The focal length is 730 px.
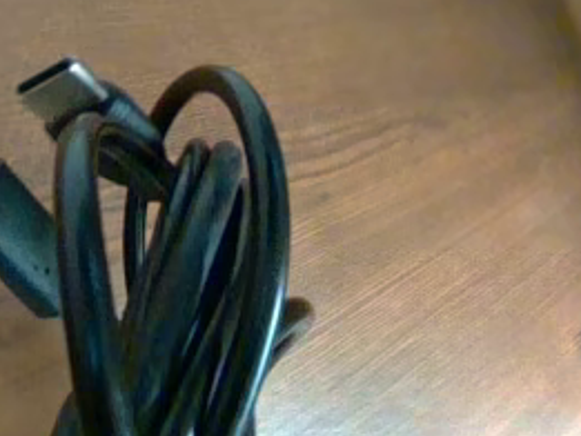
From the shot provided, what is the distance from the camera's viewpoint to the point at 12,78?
274mm

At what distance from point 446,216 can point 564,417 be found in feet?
0.530

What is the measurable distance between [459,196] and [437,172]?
1.00 inches

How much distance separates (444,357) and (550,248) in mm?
205

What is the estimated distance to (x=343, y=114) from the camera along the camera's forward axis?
44.9 cm

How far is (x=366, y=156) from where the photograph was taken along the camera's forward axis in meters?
0.452

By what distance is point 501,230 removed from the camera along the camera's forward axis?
556 millimetres

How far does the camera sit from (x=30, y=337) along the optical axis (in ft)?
0.803

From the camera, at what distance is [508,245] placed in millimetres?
557

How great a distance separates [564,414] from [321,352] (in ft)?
0.816

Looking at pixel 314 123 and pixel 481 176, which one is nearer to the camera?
pixel 314 123

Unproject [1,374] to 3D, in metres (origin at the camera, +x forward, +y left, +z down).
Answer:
(0.231, 0.098, 0.054)

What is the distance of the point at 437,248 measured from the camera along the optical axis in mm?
481

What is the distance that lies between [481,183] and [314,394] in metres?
0.263

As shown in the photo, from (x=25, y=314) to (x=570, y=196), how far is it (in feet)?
1.779

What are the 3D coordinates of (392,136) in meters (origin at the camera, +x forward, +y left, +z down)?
(0.483, -0.062, -0.051)

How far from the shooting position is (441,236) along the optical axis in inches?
19.19

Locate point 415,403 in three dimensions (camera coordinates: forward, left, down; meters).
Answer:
(0.408, -0.064, 0.099)

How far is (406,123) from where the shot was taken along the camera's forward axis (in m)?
0.502
